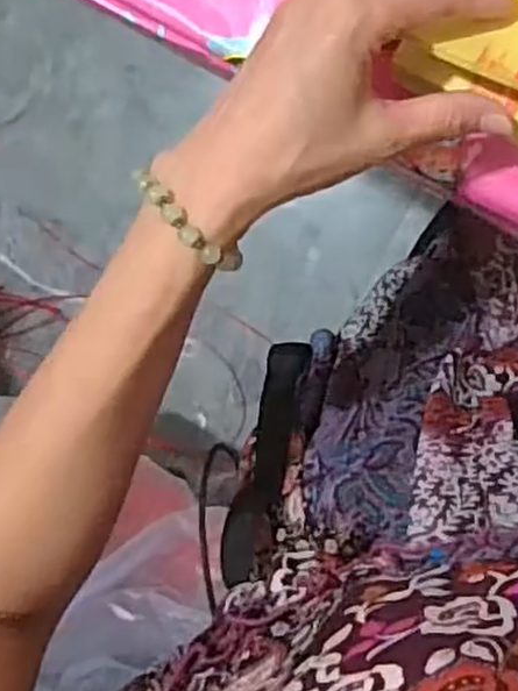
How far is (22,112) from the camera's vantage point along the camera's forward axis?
4.156ft

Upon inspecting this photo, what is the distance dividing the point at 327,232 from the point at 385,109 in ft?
2.777

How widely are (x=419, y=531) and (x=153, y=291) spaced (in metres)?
0.191

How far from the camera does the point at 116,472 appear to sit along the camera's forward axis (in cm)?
36.7

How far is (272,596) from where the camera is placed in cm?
35.1

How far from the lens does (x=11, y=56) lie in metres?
1.253

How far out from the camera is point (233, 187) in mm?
323

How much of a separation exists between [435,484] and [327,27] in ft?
0.804

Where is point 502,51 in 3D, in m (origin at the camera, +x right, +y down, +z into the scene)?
(0.104, -0.125, 0.334)

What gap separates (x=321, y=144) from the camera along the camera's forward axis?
1.059 ft

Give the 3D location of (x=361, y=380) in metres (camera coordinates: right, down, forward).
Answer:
(0.070, 0.023, 0.540)

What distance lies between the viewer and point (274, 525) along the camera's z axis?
471mm

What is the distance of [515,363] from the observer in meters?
0.549

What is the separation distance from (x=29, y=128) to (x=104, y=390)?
1.031 meters

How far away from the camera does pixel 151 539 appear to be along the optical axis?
2.605 ft

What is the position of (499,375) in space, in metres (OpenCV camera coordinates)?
(0.164, 0.020, 0.541)
